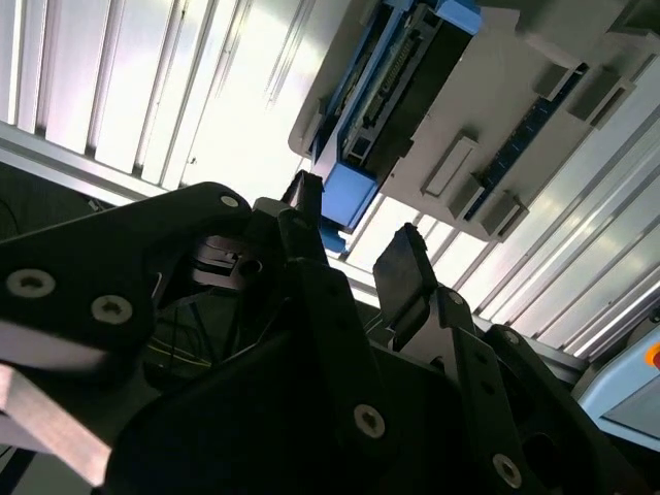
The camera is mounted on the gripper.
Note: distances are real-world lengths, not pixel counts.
The distance of point (609, 170) from point (173, 203) is about 379 mm.
In the real scene, point (188, 319) and point (325, 83) are separated by 1272 mm, point to point.
The depth at point (475, 440) is 70 mm.
Depth comparison of point (188, 319) and point (543, 372): the farther is point (188, 319).
The depth of point (609, 170) is 347 mm.
